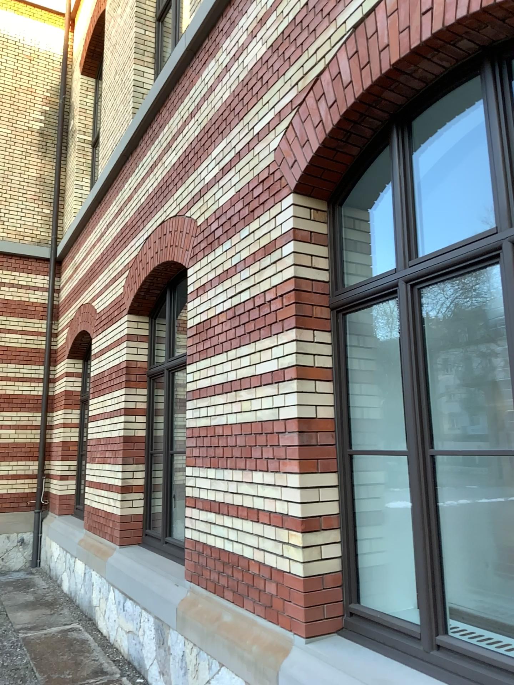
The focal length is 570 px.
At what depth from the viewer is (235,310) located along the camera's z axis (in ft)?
12.1

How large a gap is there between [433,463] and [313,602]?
0.92 meters

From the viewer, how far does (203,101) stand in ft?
15.0

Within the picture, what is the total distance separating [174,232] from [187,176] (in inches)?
19.9

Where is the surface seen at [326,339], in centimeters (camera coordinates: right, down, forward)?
(38, 2, 301)

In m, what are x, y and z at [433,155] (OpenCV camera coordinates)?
(1.03, -1.05, 3.30)

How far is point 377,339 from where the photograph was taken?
342 cm

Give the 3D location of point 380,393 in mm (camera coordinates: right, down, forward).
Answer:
(733, 344, 3344)

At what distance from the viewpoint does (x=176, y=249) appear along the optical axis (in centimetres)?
488

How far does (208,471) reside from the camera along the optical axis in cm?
387

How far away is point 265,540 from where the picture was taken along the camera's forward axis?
10.4 feet

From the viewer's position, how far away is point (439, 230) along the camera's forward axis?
3592 mm

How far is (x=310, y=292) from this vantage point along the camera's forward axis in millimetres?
3094

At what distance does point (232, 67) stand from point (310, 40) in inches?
41.8

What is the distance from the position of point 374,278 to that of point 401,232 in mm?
399

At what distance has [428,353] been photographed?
2.60 meters

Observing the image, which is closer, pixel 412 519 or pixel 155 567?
pixel 412 519

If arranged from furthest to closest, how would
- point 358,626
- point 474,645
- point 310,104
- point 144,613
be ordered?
1. point 144,613
2. point 310,104
3. point 358,626
4. point 474,645

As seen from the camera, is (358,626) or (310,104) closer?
(358,626)

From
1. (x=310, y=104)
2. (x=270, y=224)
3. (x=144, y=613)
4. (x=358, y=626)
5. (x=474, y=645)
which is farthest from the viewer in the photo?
(x=144, y=613)

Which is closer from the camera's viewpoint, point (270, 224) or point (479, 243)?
point (479, 243)

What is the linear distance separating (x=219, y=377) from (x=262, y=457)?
0.76m

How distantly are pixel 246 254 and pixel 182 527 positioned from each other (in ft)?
7.08
